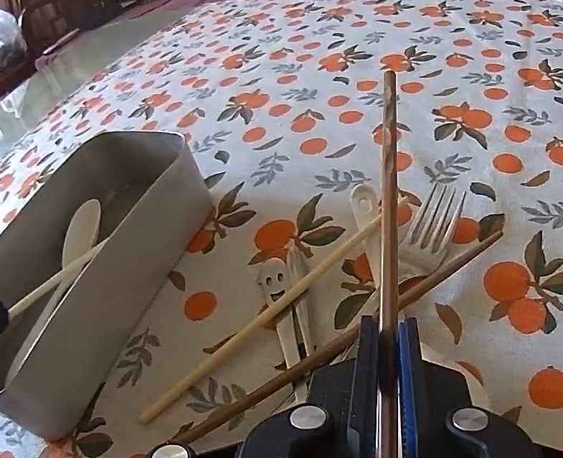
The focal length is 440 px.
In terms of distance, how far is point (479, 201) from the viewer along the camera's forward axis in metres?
0.249

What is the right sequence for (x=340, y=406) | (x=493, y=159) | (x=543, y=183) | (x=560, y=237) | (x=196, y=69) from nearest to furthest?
(x=340, y=406) → (x=560, y=237) → (x=543, y=183) → (x=493, y=159) → (x=196, y=69)

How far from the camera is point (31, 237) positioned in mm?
301

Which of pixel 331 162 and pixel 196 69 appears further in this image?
pixel 196 69

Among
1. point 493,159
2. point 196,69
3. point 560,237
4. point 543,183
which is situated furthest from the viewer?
point 196,69

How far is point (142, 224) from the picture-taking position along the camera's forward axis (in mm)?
251

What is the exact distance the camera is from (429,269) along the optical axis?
224 millimetres

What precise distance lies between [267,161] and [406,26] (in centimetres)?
28.4

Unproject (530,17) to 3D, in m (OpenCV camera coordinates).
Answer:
(0.292, -0.265, 0.435)

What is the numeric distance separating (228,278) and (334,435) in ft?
0.617

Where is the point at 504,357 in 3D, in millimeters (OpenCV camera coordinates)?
(100, 60, 178)

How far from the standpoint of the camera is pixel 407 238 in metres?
0.244

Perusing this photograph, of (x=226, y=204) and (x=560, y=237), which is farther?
(x=226, y=204)

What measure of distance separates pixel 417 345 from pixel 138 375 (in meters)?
0.180

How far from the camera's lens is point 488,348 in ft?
0.602

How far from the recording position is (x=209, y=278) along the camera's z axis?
267mm

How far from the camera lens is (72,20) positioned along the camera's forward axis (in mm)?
1634

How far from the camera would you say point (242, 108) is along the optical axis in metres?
0.412

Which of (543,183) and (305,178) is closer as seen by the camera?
(543,183)

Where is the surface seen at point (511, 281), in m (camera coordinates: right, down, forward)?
(0.117, 0.028, 0.204)

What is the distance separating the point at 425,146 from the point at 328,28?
30.2 centimetres

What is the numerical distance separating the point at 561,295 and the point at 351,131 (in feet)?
0.670

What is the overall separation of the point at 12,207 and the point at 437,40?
0.500 meters
